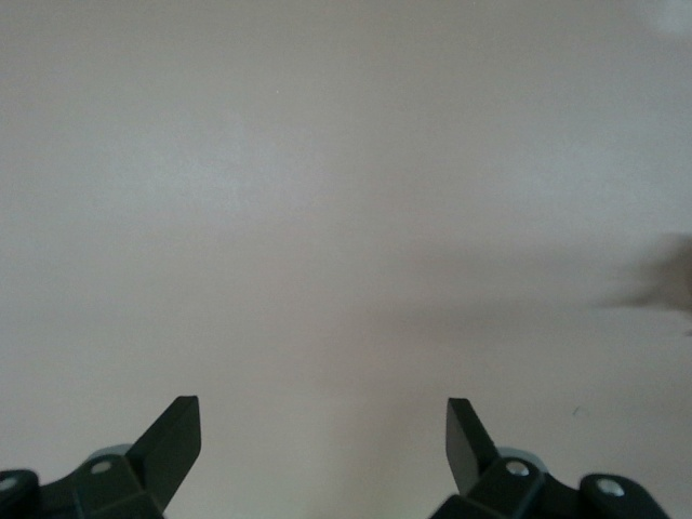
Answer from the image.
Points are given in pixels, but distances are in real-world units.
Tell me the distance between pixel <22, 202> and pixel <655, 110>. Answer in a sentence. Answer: The distance is about 95.7 cm.
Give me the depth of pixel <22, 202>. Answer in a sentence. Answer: It's about 63.1 cm away.
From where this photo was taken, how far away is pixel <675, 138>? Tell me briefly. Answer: About 61.5 cm from the camera.
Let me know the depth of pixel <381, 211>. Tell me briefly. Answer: 63.1 cm.
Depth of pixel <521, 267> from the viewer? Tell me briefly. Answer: Roughly 64.1 cm.
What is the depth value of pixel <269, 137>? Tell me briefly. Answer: Roughly 61.7 cm from the viewpoint.
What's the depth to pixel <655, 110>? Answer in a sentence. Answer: It's 61.0 cm away.
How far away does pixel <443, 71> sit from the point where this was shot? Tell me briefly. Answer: Depth: 60.4 cm.
